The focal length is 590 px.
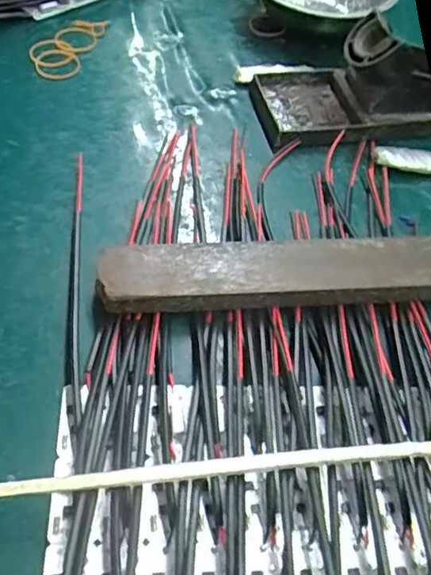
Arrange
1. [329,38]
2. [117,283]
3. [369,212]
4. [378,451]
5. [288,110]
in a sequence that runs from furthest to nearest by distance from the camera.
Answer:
[329,38]
[288,110]
[369,212]
[117,283]
[378,451]

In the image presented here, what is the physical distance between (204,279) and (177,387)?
5.7 centimetres

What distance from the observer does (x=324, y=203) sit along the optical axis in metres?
0.378

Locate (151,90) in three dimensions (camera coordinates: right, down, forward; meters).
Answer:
(-0.047, -0.147, 0.430)

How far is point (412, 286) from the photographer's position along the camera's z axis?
0.324 meters

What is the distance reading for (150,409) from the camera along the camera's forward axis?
11.18 inches

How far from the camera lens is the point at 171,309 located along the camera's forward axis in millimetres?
309

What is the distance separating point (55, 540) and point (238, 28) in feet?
1.345

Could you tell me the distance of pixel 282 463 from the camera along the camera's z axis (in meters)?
0.258

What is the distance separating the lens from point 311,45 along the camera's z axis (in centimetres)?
47.5

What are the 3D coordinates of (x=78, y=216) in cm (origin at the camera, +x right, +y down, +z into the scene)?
(-8.0, -4.2, 34.3)

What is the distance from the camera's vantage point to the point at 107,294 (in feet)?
0.977

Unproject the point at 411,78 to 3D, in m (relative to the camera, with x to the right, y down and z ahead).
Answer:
(0.131, -0.140, 0.392)

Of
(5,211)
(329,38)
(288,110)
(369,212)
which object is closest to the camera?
(5,211)

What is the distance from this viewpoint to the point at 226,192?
37.2 centimetres

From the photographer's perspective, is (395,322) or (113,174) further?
(113,174)

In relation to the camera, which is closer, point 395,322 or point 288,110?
point 395,322

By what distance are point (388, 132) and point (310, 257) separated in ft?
0.485

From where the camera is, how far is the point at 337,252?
0.326 metres

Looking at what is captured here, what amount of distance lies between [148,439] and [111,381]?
32 millimetres

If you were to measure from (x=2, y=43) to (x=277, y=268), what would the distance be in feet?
0.974

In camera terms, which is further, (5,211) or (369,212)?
(369,212)

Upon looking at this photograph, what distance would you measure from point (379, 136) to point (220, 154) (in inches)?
4.53
